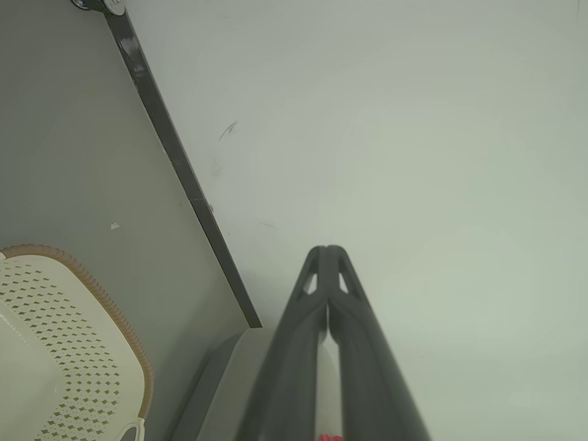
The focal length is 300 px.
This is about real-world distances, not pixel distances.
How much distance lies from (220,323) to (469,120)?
31.65 inches

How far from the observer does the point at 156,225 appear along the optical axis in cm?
68.3

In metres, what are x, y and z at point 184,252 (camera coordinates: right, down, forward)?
(-0.262, 0.077, 0.760)

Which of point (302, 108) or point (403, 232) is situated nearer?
point (302, 108)

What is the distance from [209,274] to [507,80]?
0.820m

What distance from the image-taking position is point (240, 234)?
2.757 feet

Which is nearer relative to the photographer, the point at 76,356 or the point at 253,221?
the point at 76,356

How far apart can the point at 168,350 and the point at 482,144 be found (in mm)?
789

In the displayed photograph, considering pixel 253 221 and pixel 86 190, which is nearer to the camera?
pixel 86 190

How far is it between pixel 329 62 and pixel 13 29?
482mm

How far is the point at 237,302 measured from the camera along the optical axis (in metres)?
0.978

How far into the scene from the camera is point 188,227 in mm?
788

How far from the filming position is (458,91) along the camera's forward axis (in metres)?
0.525

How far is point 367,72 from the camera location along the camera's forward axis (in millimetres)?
549

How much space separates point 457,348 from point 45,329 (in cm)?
102.1

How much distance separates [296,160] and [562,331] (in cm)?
91.2

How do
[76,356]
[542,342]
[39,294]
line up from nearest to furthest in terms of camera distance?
[39,294]
[76,356]
[542,342]

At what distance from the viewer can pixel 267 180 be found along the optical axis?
726mm

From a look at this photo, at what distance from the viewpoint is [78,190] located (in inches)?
20.53

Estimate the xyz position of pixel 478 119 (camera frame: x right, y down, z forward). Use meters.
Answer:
(0.361, -0.198, 0.542)

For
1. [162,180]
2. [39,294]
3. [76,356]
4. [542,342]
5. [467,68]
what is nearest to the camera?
[39,294]

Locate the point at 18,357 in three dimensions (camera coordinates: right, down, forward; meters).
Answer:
(-0.353, 0.176, 0.410)

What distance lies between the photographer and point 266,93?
61.4 centimetres
